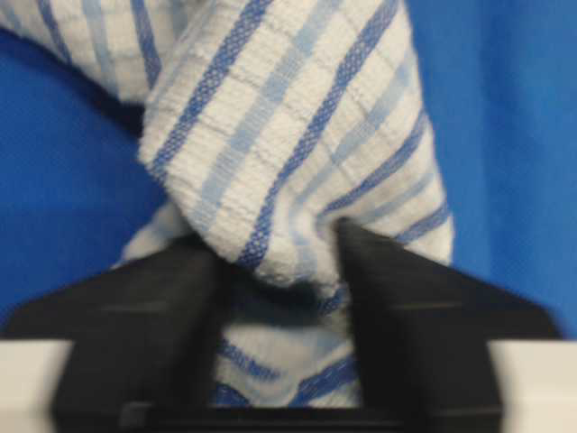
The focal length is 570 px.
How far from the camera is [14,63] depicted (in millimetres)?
166

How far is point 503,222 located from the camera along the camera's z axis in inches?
6.66

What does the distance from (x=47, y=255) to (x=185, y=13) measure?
0.077 meters

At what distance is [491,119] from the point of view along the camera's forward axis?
17.2cm

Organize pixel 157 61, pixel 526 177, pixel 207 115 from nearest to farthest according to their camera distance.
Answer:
1. pixel 207 115
2. pixel 157 61
3. pixel 526 177

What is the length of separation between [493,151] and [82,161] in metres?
0.120

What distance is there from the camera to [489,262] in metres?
0.168

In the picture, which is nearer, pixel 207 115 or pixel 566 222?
pixel 207 115

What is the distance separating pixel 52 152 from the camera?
0.163m

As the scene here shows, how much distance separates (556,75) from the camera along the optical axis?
0.176m

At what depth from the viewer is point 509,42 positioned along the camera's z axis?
17.7 centimetres

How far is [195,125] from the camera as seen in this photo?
0.413ft

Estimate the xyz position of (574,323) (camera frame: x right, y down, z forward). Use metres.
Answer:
(0.086, 0.032, 0.166)

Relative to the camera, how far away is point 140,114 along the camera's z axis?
0.166 meters

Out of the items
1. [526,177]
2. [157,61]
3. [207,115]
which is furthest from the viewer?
[526,177]

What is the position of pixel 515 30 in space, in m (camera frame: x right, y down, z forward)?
(0.074, -0.057, 0.178)

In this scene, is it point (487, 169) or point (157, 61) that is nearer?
point (157, 61)

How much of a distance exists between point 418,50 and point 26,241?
12.7cm

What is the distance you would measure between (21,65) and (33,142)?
2.3 centimetres

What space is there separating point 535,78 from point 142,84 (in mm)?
118

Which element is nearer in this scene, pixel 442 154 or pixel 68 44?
pixel 68 44

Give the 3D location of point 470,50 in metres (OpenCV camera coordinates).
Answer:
(0.059, -0.050, 0.176)

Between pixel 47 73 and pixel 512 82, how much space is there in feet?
0.456
